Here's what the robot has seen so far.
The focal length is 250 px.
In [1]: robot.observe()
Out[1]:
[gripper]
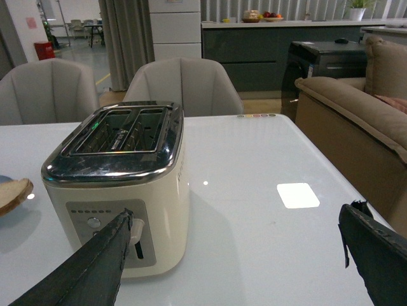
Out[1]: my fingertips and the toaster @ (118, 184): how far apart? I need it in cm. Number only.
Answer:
18
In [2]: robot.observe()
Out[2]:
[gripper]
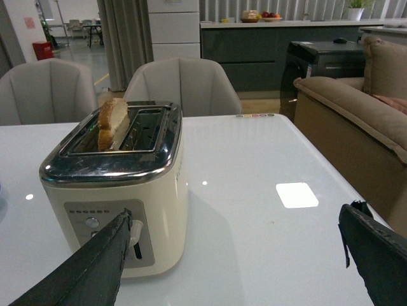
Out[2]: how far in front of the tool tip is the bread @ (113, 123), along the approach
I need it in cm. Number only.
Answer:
23
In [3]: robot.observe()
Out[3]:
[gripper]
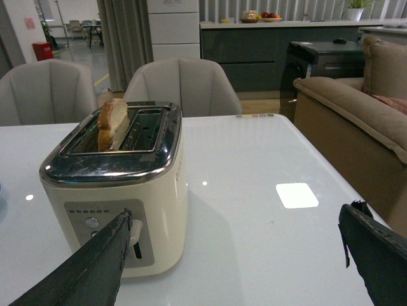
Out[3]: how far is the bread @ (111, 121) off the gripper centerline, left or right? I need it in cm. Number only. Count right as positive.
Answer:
-13
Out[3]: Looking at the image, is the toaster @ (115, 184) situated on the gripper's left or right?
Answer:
left
